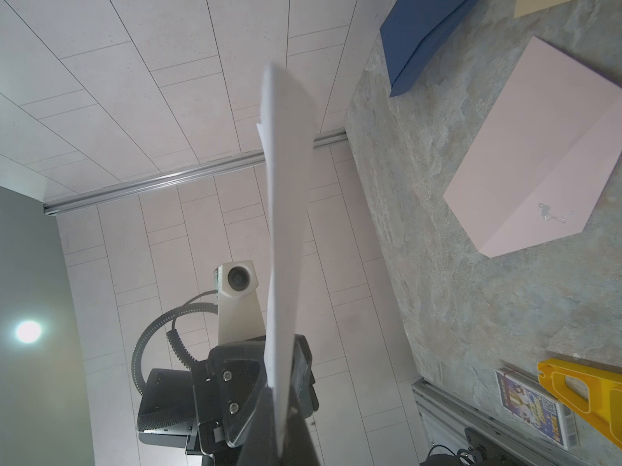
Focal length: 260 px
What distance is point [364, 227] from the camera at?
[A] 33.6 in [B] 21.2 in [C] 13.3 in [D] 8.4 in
[A] 33.6 in
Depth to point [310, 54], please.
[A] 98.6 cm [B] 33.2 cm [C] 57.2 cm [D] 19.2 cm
[C] 57.2 cm
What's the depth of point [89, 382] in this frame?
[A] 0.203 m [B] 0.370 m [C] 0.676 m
[C] 0.676 m
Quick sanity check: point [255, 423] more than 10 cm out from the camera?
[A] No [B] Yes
[A] No
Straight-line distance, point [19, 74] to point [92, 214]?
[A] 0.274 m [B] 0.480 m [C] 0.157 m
[B] 0.480 m
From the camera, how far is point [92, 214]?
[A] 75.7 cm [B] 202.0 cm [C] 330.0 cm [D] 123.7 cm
[A] 75.7 cm
